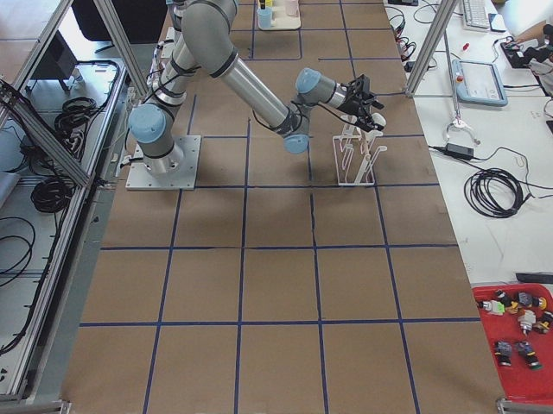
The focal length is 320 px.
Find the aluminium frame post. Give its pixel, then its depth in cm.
(443, 17), 109.8 cm
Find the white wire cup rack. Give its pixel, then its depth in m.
(352, 168), 1.206 m
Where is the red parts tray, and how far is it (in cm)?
(518, 317), 100.0 cm
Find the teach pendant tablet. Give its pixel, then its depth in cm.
(475, 83), 152.2 cm
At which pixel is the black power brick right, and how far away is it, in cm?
(460, 151), 132.5 cm
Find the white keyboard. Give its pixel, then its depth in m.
(478, 18), 1.762 m
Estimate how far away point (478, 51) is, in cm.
167.7
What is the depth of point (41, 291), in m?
1.64
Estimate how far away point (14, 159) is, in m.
2.06
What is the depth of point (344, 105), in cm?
101.3
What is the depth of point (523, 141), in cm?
137.0
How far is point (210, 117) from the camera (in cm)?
135.0
